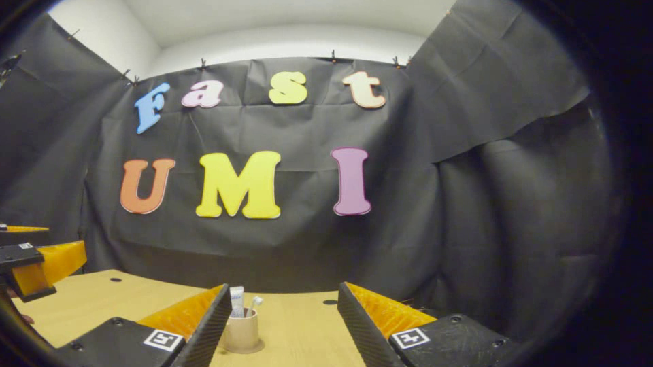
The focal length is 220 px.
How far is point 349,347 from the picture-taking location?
1.116 feet

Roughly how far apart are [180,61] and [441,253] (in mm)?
2664

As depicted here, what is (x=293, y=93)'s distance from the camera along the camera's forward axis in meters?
1.02

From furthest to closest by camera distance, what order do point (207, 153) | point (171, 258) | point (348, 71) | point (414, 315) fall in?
point (348, 71)
point (207, 153)
point (171, 258)
point (414, 315)

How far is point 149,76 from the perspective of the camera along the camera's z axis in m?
1.05

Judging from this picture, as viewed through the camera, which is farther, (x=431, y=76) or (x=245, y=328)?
(x=431, y=76)

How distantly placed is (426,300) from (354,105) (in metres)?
1.08

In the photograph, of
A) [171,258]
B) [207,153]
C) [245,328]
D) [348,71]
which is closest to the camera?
[245,328]

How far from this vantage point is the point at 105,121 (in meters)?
0.78

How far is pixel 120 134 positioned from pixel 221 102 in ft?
2.29

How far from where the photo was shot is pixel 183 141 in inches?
34.45

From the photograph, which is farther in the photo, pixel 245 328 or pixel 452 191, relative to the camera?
pixel 452 191

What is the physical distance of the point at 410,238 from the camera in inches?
32.42

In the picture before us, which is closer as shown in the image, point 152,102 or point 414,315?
point 414,315

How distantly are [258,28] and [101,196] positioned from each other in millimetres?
2345

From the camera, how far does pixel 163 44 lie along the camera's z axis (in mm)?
1540

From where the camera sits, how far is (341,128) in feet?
3.16

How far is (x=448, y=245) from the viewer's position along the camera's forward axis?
773 millimetres

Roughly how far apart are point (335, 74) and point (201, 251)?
4.000 feet

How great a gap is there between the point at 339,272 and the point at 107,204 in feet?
3.98

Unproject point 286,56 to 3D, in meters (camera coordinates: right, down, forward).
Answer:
(-0.215, -0.937, 1.179)

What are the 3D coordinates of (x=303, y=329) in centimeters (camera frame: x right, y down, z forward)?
(-3.6, 42.0, 43.9)

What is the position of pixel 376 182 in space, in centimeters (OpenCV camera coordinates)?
(20.4, -0.5, 87.0)
